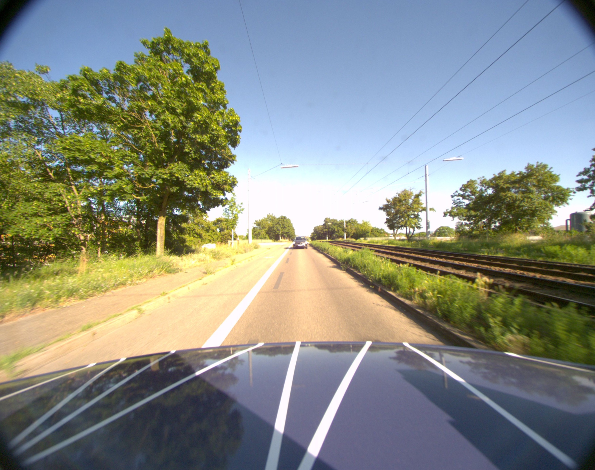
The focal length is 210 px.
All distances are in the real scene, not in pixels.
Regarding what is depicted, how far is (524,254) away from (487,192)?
97.0 ft

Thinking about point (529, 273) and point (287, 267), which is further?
point (287, 267)

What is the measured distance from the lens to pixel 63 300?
5046 mm

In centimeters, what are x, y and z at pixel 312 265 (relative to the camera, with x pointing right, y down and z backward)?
(79, 157, -1186)

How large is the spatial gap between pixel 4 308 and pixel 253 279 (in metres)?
5.91

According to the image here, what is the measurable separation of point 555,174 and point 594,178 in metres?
18.0

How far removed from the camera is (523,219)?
25.4 meters

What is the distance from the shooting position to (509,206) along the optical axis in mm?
26325

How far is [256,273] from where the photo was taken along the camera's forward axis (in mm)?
9836

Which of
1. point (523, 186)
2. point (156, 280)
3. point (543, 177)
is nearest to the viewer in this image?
point (156, 280)

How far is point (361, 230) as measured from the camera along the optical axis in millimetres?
79474

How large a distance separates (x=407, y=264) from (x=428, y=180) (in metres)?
25.5

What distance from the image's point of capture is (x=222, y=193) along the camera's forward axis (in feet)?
33.8

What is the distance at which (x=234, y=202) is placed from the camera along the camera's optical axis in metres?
21.7

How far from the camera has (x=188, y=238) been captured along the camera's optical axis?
25.9 meters

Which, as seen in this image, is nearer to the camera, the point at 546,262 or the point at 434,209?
the point at 546,262

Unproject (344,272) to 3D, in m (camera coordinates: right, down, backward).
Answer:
(1.98, 1.52, -9.06)

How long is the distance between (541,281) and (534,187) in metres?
25.3

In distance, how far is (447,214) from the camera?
103 feet

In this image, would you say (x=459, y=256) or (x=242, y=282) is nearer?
(x=242, y=282)

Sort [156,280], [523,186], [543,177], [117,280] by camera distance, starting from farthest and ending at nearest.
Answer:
[523,186]
[543,177]
[156,280]
[117,280]

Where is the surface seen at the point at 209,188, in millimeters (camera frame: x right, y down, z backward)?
(-4206, -2317, -9912)

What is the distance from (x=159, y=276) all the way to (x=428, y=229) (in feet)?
105
